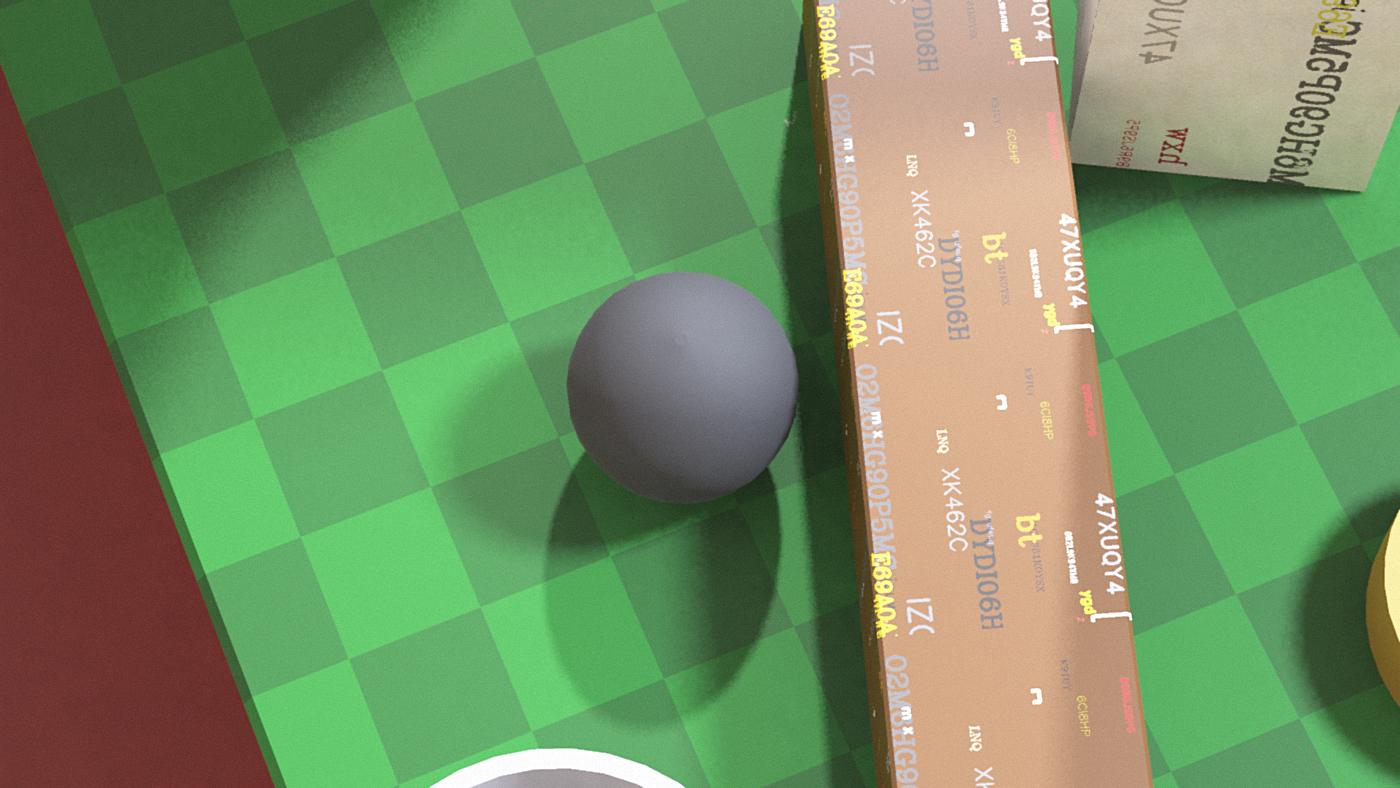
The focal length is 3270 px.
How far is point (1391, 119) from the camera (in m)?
0.61
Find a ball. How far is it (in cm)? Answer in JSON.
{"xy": [682, 387], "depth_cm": 58.2}
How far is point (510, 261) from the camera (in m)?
0.64
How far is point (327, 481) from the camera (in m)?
0.62
